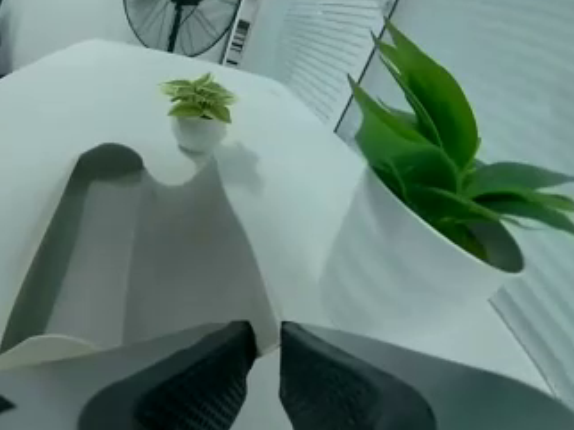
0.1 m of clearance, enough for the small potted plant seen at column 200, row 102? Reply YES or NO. YES
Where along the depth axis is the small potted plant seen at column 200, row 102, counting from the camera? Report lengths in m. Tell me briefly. 0.246 m.
